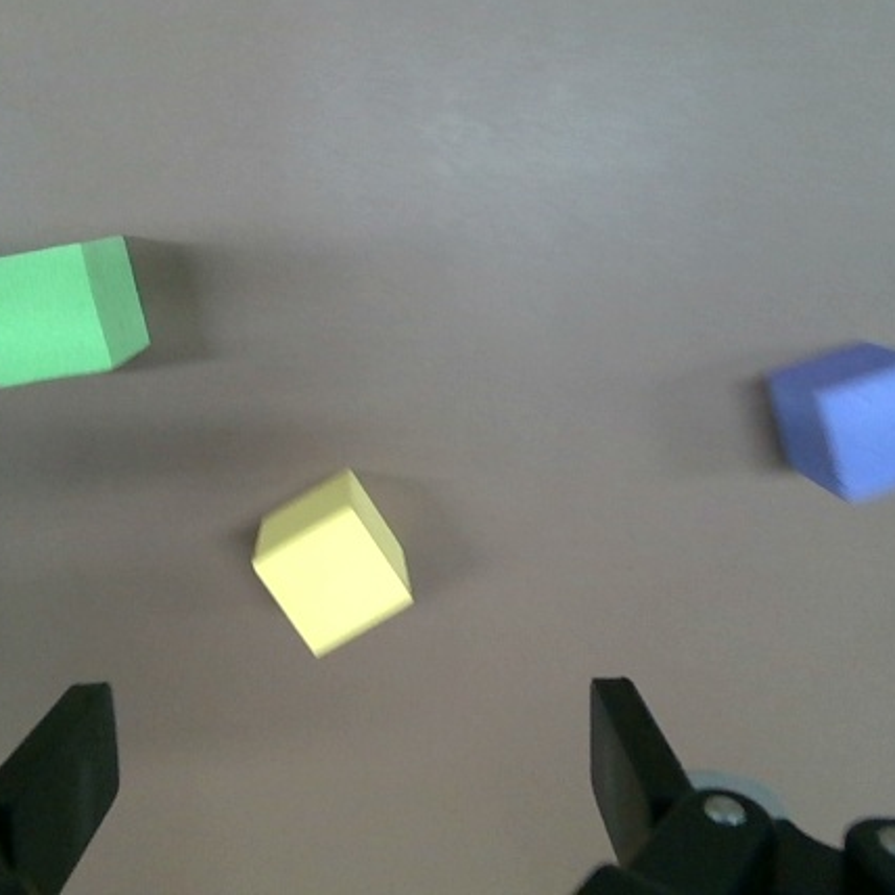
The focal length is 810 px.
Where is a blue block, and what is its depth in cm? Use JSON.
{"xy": [860, 415], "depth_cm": 41.0}
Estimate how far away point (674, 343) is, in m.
0.457
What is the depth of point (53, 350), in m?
0.381
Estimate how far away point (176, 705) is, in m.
0.496
